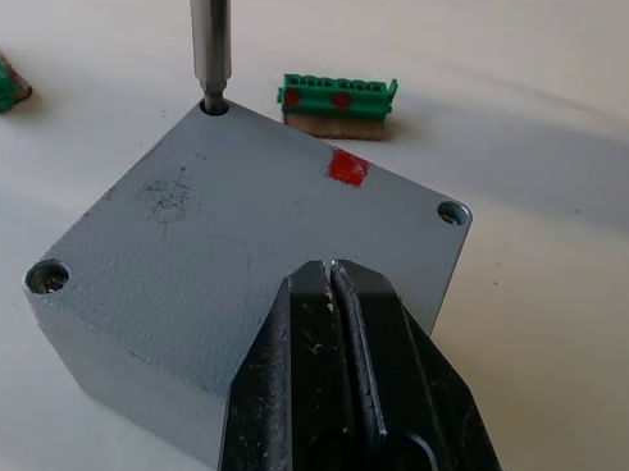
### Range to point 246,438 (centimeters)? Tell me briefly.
Measured from the camera, point 246,438 is 6.0 cm away.

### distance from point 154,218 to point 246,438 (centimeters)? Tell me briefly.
From point 154,218 to point 246,438 it is 6.1 cm.

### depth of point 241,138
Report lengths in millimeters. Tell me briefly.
The estimated depth of point 241,138 from the camera is 127 mm.

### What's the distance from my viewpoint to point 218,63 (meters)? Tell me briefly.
The camera sees point 218,63 at a depth of 0.121 m.

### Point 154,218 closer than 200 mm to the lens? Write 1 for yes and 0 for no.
1

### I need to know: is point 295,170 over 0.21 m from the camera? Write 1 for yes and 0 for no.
0

